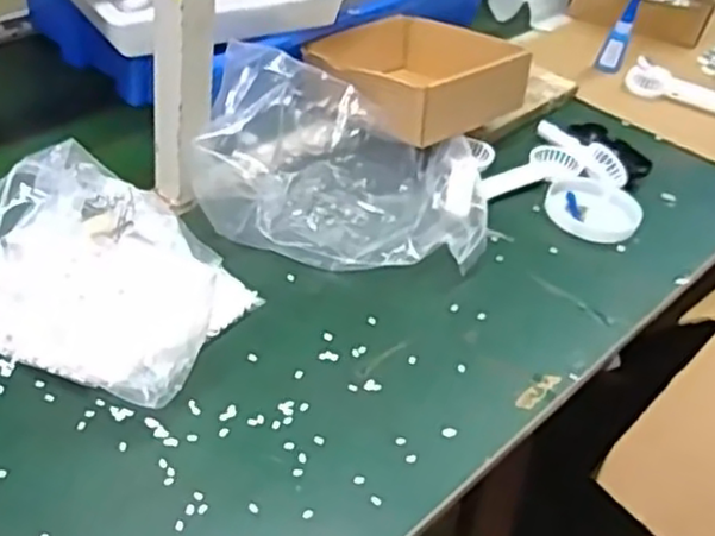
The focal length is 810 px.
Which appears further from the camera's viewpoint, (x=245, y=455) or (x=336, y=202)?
(x=336, y=202)

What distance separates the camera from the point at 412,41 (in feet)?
3.604

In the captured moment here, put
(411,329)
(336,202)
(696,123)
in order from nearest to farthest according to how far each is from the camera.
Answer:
1. (411,329)
2. (336,202)
3. (696,123)

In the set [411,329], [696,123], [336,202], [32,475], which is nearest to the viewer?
[32,475]

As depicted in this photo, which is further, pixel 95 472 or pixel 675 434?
pixel 675 434

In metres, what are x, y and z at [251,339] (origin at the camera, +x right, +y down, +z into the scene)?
(-0.095, 0.063, 0.709)

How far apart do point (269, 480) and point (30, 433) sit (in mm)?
189

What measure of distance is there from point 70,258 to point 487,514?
0.805 meters

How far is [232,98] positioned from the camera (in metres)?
0.866

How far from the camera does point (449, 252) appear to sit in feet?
2.664

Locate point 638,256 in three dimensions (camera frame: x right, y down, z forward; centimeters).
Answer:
(29.4, -1.0, 91.1)

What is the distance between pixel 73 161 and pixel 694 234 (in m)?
0.678

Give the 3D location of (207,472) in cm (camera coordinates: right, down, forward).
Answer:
(-11.3, 15.4, 59.0)

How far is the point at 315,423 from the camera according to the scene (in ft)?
2.126

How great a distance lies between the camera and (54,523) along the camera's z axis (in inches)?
20.98

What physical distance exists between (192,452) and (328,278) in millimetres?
254

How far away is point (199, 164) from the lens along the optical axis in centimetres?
80.5

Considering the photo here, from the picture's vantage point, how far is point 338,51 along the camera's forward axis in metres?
1.086

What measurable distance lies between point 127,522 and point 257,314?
24.4 centimetres

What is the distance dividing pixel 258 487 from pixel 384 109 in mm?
487

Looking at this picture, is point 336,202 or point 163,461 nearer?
point 163,461

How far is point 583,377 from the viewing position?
74.2 cm

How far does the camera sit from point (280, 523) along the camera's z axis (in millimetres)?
567
